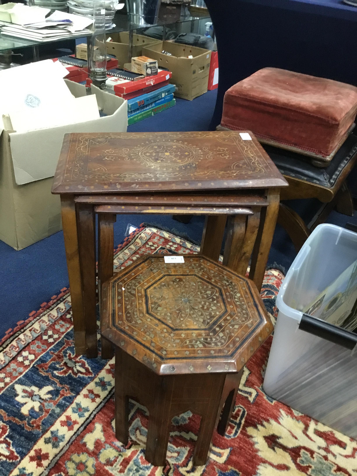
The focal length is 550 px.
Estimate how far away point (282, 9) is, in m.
1.564
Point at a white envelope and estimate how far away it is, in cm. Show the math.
Pixel: (55, 114)
Edge pixels: (12, 123), (97, 107)
Span in pixels = √((97 - 12)² + (123 - 107)²) = 86 px
Real span ≈ 22.3 cm
Depth = focal length · real span / span in pixels = 550 · 22.3 / 86 = 142.6 cm
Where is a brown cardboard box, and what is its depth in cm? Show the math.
Pixel: (183, 66)
Edge pixels: (155, 43), (206, 87)
Span in pixels = √((206 - 155)² + (87 - 43)²) = 67 px
Real span ≈ 29.4 cm
Depth = focal length · real span / span in pixels = 550 · 29.4 / 67 = 241.3 cm
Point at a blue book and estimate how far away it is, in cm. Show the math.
Pixel: (150, 97)
Edge pixels: (127, 106), (175, 86)
Span in pixels = √((175 - 127)² + (106 - 86)²) = 52 px
Real span ≈ 20.2 cm
Depth = focal length · real span / span in pixels = 550 · 20.2 / 52 = 213.7 cm
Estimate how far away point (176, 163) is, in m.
1.144
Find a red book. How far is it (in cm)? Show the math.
Pixel: (137, 92)
Edge pixels: (87, 87), (168, 83)
Span in pixels = √((168 - 87)² + (87 - 83)²) = 81 px
Real span ≈ 31.2 cm
Depth = focal length · real span / span in pixels = 550 · 31.2 / 81 = 211.9 cm
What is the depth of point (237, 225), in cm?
114.0
